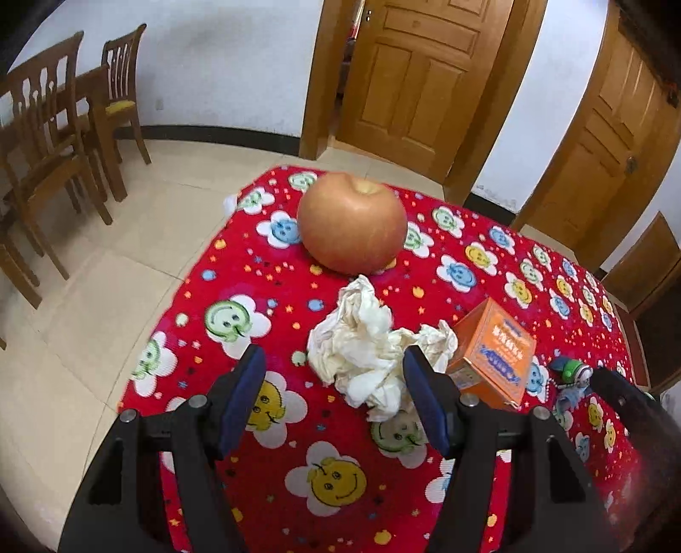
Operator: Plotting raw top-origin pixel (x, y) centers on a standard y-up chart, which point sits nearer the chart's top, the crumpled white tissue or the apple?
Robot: The crumpled white tissue.
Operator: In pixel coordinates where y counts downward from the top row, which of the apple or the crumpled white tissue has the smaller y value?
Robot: The apple.
